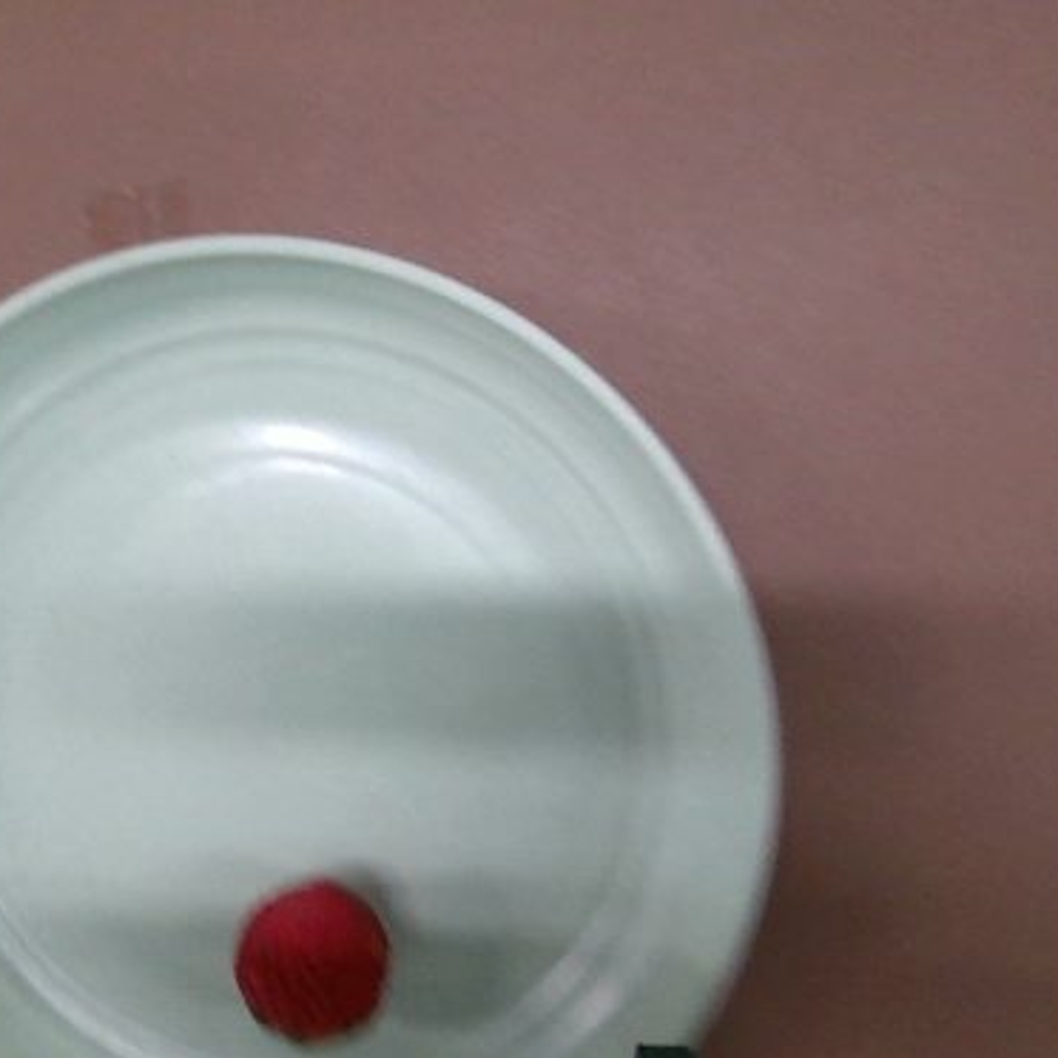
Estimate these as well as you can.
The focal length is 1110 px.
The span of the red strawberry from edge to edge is 3cm.
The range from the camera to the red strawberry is 22cm.
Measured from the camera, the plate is 23cm away.
